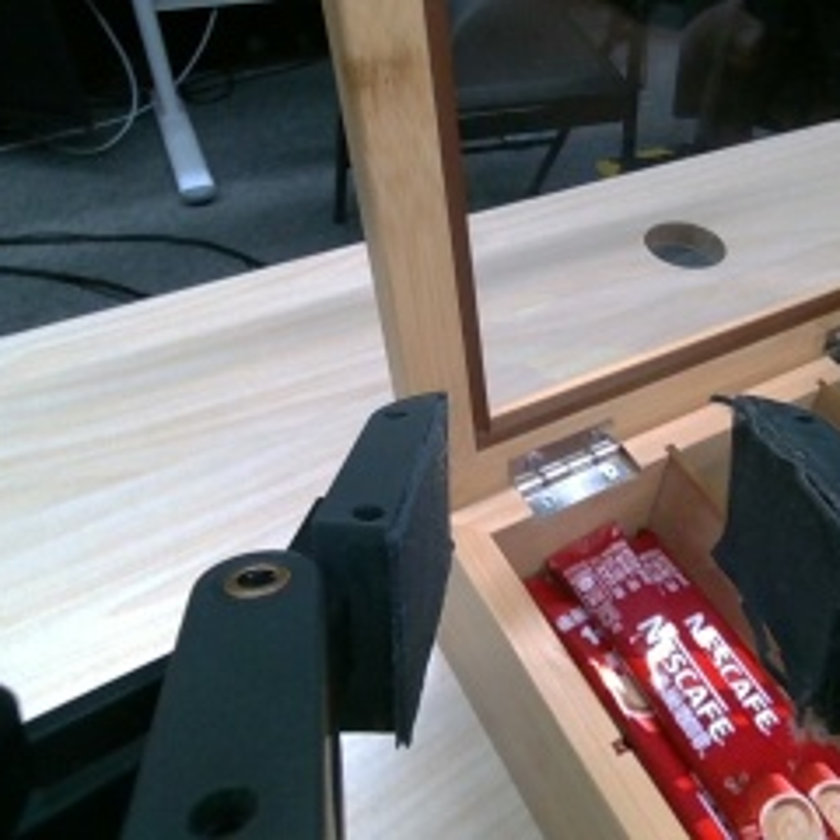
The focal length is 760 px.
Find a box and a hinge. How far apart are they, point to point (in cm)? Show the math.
Box: at (771, 194), depth ≈ 25.9 cm
Hinge: at (582, 463), depth ≈ 23.8 cm
Gap in the image plane ≈ 11.2 cm
Depth gap = 25.9 − 23.8 = 2.1 cm
Straight-line distance = √(gap in the image plane² + depth gap²) = √(11.2² + 2.1²) = 11.4 cm
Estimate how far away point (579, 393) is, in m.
0.236
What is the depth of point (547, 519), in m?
0.231
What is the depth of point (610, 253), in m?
0.232
